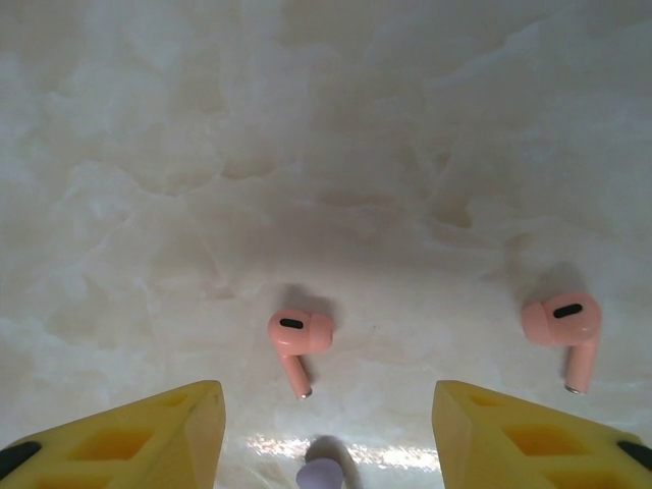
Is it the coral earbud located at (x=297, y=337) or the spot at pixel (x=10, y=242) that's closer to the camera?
The coral earbud located at (x=297, y=337)
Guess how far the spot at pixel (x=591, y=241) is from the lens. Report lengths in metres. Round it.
0.12 meters
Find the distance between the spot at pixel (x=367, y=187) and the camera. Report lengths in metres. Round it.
0.14 meters
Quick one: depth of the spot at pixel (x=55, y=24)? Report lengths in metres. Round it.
0.15 meters
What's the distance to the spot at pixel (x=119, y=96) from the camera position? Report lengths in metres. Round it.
0.15 meters
